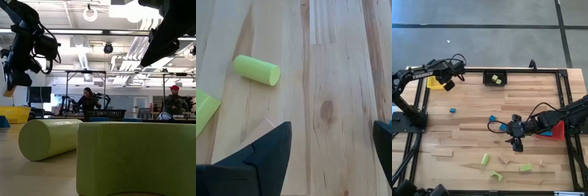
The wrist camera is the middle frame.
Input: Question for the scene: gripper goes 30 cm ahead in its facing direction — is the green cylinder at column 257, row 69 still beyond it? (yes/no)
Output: no
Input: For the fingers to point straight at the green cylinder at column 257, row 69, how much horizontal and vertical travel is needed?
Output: 9.3 cm left and 0.8 cm up
